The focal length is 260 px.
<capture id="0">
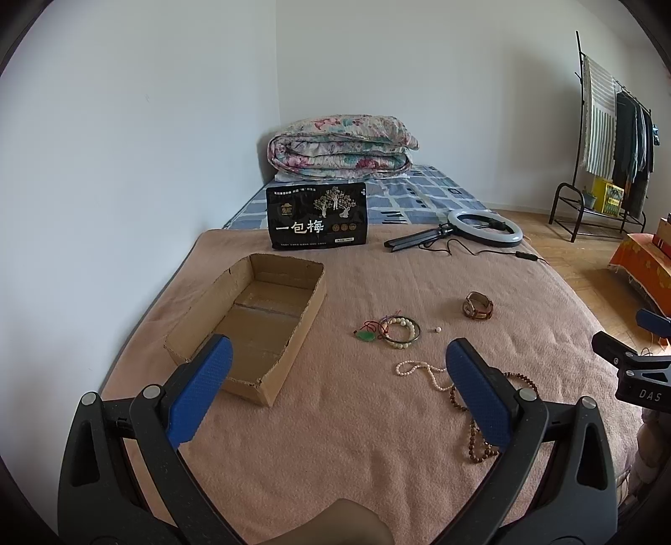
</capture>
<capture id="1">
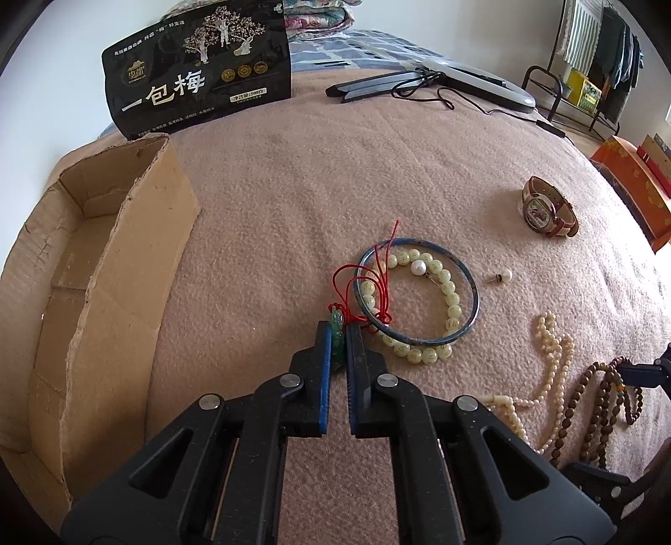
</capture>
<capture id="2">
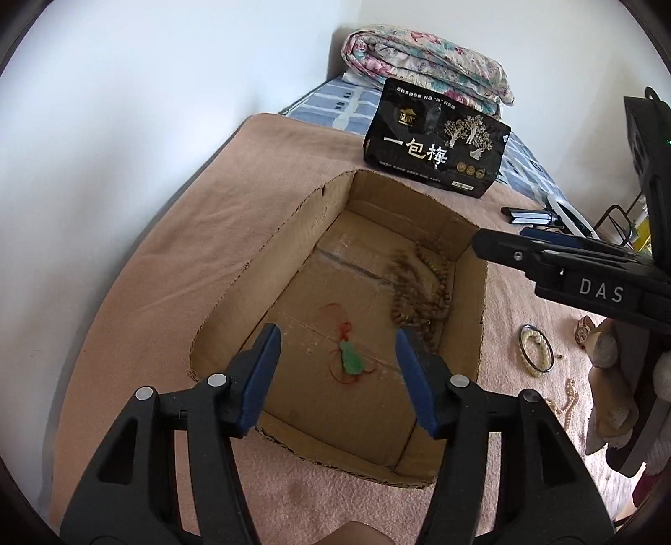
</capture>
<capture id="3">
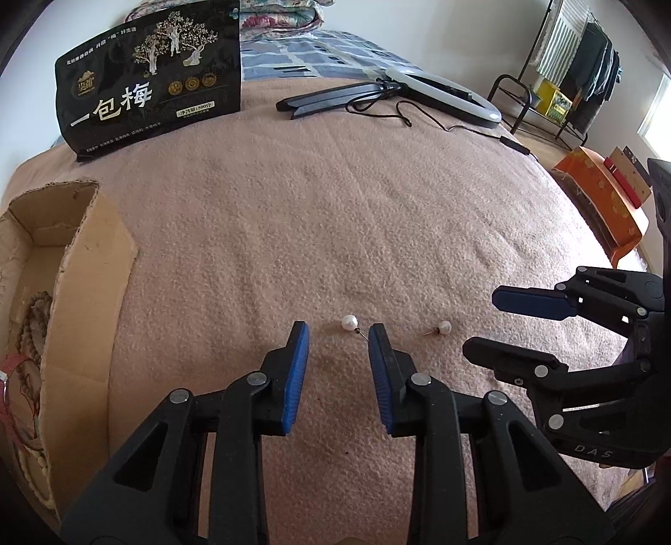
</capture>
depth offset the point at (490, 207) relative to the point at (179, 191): 2 inches.
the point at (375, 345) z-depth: 4 inches.
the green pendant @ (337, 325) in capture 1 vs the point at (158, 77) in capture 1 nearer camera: The green pendant @ (337, 325) in capture 1.
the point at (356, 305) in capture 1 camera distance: 5 inches.
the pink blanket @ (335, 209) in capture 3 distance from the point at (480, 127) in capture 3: 14 inches.
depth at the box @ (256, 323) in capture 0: 16 inches.
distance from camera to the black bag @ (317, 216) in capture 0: 23 inches.
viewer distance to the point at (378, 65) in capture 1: 17 inches.
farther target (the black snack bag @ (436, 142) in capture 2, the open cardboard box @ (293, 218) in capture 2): The black snack bag.
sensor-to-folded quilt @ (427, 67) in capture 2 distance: 29 inches.
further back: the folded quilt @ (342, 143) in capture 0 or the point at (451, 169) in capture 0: The point at (451, 169) in capture 0.
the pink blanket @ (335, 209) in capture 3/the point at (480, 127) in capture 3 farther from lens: The point at (480, 127) in capture 3.
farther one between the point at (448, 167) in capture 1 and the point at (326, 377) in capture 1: The point at (448, 167) in capture 1.
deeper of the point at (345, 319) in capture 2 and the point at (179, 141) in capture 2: The point at (179, 141) in capture 2.
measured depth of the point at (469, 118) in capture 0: 56 inches.
